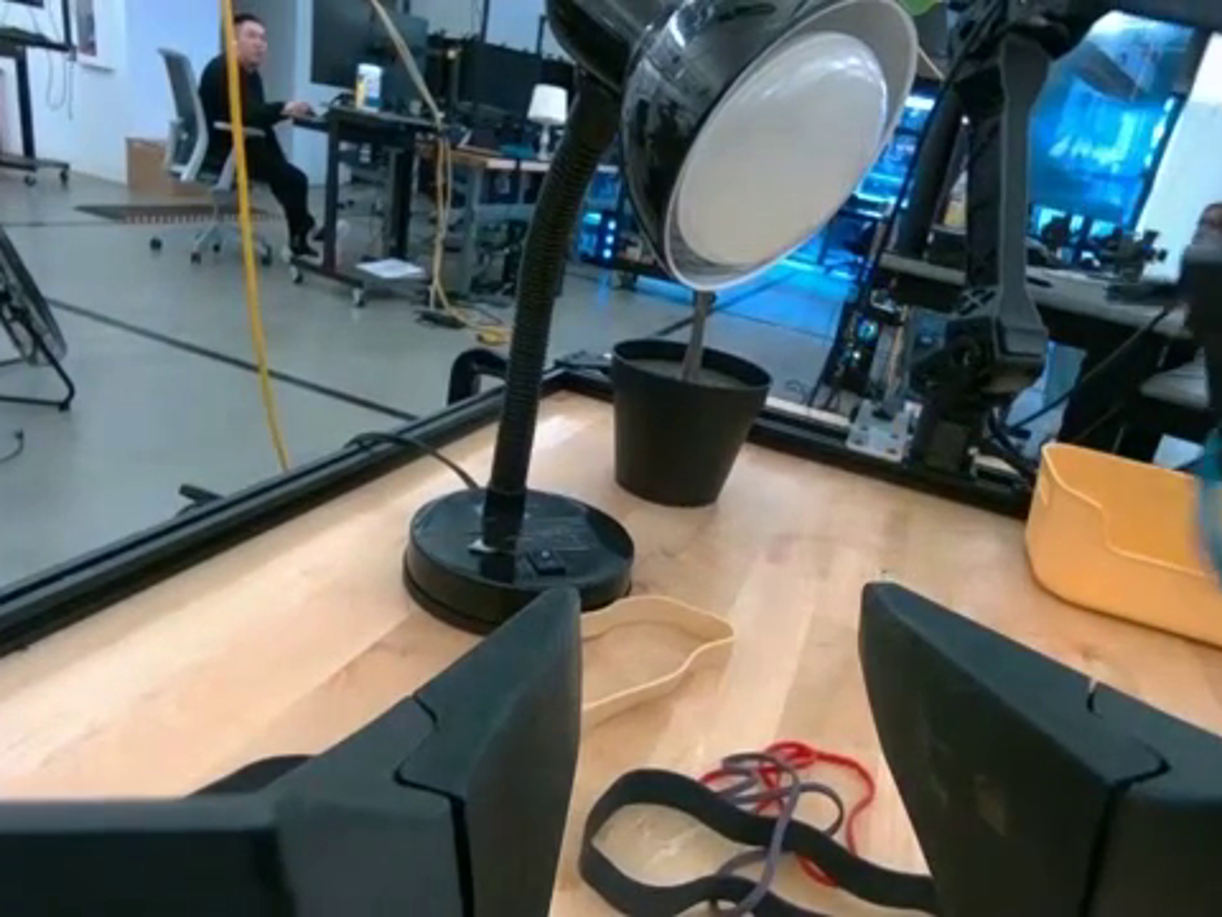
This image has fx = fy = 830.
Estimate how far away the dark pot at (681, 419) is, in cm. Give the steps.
True size ≈ 9.4 cm
Edge pixels: (614, 411), (743, 439)
Apparent size = √((743 − 614)² + (439 − 411)²) = 132 px
Distance = focal length × true size ÷ apparent size = 830 × 9.4 ÷ 132 = 59.1 cm
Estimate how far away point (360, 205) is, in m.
4.701
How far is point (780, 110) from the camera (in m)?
0.290
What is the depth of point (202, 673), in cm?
34.7
